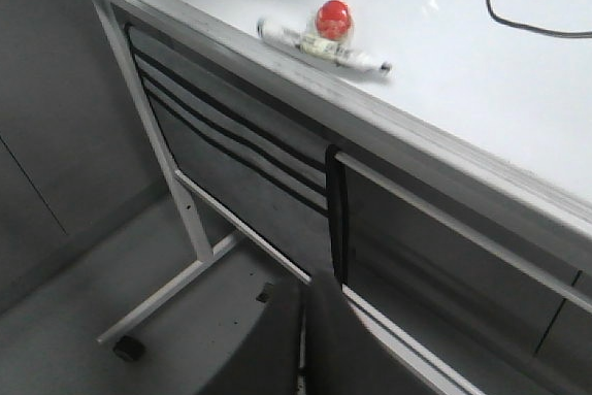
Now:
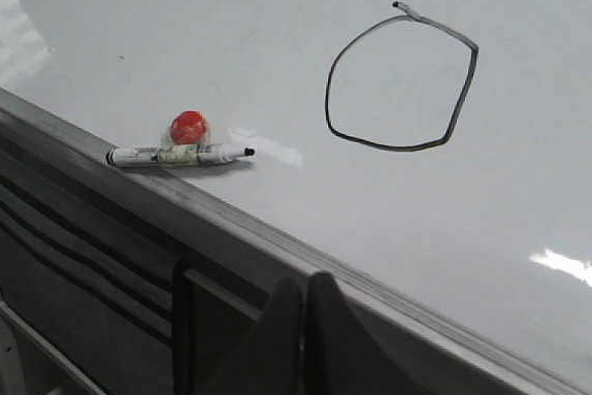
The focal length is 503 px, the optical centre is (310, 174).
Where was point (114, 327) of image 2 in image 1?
[276, 197]
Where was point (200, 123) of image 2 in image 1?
[344, 16]
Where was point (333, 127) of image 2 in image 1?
[495, 12]
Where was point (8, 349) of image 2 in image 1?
[188, 206]
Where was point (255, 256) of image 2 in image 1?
[409, 151]
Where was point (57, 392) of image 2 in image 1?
[229, 239]
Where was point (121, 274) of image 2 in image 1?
[278, 155]
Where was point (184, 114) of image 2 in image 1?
[329, 4]
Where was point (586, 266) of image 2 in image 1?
out of view
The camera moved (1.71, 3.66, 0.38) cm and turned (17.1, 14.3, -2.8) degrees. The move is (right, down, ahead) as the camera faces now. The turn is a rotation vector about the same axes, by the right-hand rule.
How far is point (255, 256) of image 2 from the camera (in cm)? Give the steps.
Match in image 1: (409, 151)
Lens distortion: small
Corrected for the turn = (409, 151) rotated by (-17.1, -14.3, 2.8) degrees = (280, 306)
Parallax in y = 306 - 256 = 50 px
Pixels from centre = 306 - 174 = 132 px
Depth = (focal length × move down - pixels from centre × move ahead) / parallax = (503 × 3.66 - 132 × 0.38) / 50 = (1840.98 - 50.16) / 50 = 1790.82 / 50 = 35.8 cm
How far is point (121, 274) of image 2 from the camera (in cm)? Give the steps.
Match in image 1: (278, 155)
Lens distortion: small
Corrected for the turn = (278, 155) rotated by (-17.1, -14.3, 2.8) degrees = (140, 307)
Parallax in y = 307 - 274 = 33 px
Pixels from centre = 307 - 174 = 133 px
Depth = (focal length × move down - pixels from centre × move ahead) / parallax = (503 × 3.66 - 133 × 0.38) / 33 = (1840.98 - 50.54) / 33 = 1790.44 / 33 = 54.3 cm
